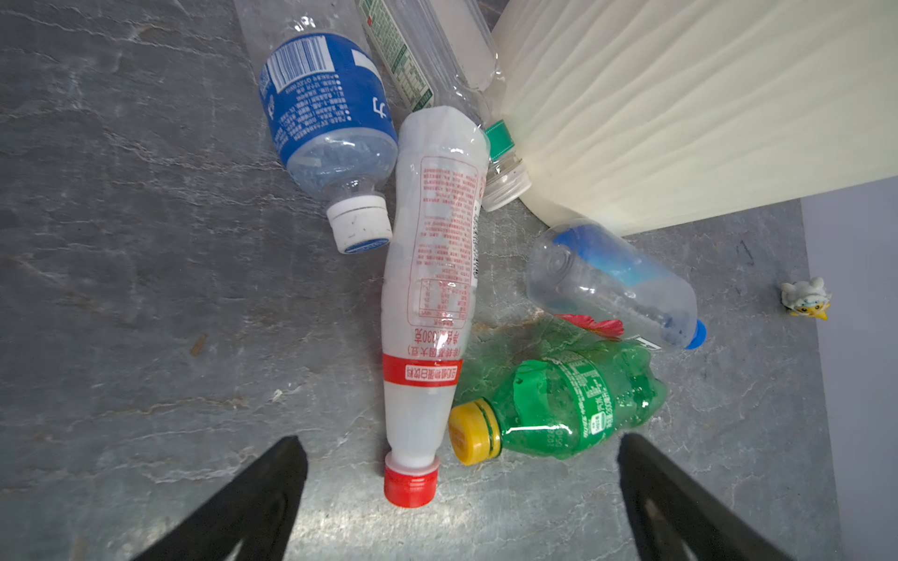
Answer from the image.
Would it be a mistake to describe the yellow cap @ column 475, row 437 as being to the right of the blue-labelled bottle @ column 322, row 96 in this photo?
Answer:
no
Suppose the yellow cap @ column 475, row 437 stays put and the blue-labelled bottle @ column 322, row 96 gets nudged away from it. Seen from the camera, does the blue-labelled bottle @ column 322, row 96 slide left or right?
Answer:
left
